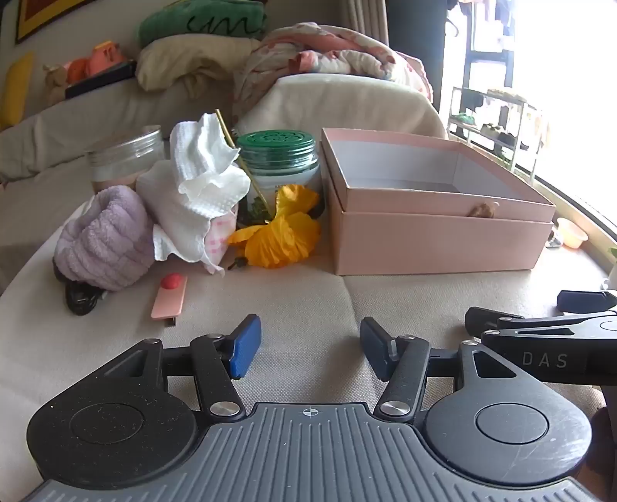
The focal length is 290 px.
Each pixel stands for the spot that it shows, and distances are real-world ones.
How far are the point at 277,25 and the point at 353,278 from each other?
1189 mm

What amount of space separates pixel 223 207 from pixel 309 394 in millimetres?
115

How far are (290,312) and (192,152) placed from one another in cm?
12.4

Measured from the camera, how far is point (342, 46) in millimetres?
507

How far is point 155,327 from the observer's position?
0.16m

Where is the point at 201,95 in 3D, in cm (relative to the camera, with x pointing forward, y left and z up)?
(83.5, 37.2, 54.4)

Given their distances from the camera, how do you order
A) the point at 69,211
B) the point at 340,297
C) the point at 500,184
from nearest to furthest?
the point at 340,297 < the point at 500,184 < the point at 69,211

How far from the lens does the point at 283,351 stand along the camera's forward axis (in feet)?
0.51

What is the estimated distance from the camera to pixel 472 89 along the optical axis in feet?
6.16

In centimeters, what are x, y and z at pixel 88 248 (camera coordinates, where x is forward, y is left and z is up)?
(15.0, 14.7, 0.4)

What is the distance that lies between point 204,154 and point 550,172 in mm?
2510

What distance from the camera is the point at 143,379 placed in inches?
2.55

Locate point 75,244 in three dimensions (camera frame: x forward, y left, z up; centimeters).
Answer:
(14.9, 15.9, 0.7)

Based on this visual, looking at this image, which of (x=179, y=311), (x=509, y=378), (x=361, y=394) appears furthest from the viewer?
(x=179, y=311)

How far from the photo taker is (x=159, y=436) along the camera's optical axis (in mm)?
47

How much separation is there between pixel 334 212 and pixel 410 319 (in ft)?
0.30

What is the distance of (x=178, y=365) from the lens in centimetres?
8.5

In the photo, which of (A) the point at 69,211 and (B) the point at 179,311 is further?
(A) the point at 69,211

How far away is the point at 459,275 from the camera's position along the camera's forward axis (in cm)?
21.3

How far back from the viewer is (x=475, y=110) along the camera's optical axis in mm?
2058

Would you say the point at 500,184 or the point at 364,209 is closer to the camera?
the point at 364,209

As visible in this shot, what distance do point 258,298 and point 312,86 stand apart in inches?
13.22

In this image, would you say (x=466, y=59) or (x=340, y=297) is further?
(x=466, y=59)
